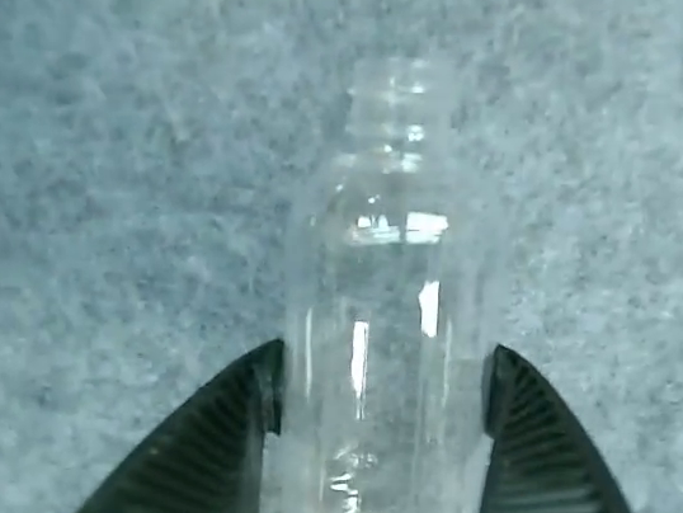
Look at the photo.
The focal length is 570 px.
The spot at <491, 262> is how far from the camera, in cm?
The spot at <491, 262> sits about 12.8 centimetres away.

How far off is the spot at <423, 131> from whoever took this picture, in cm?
12.0 centimetres or so.

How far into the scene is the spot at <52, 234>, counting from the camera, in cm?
Roughly 12.6 centimetres from the viewpoint.

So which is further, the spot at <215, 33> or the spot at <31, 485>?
Looks like the spot at <31, 485>.

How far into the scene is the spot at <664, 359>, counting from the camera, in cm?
The camera is 13.5 centimetres from the spot at <664, 359>.

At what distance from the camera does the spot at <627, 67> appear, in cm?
Somewhere near 11.7 centimetres.

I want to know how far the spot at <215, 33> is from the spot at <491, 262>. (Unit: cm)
7.6 centimetres

